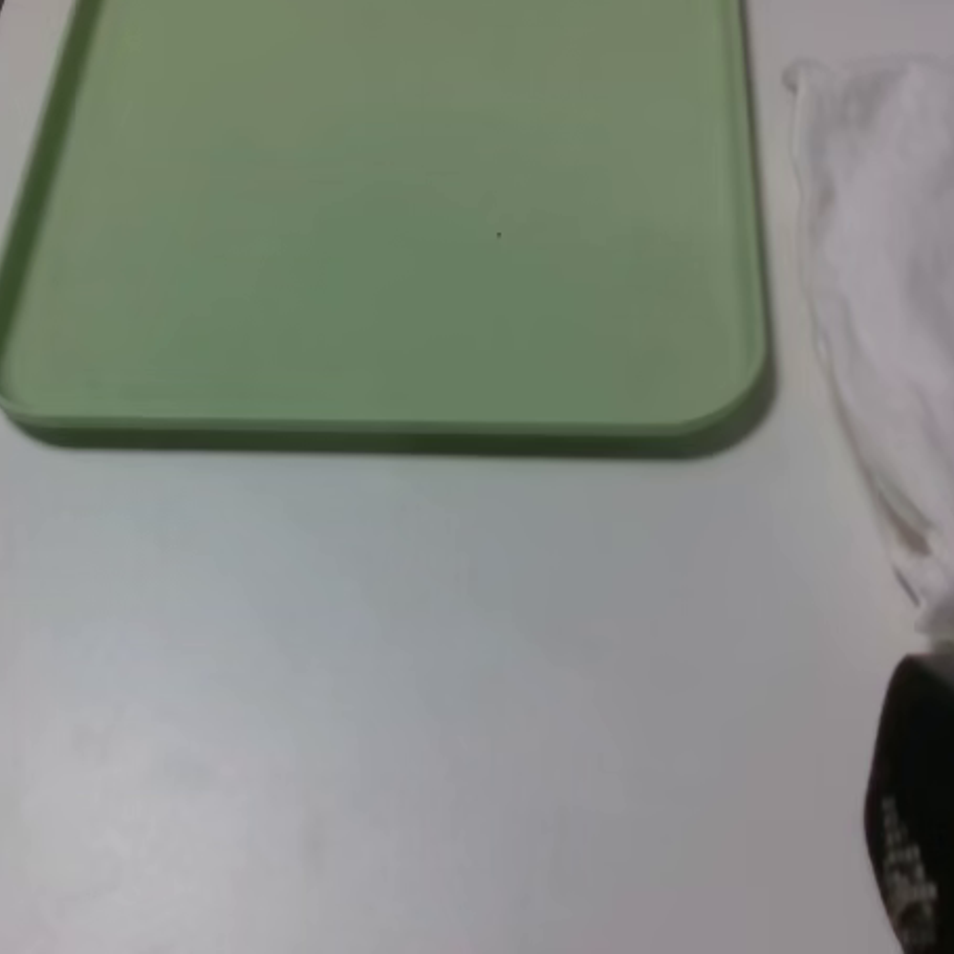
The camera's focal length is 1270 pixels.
<question>In gripper-forward terms, how far away is the tray at 386,181 from the tips in m? Leave out the unit.</question>
<answer>0.348</answer>
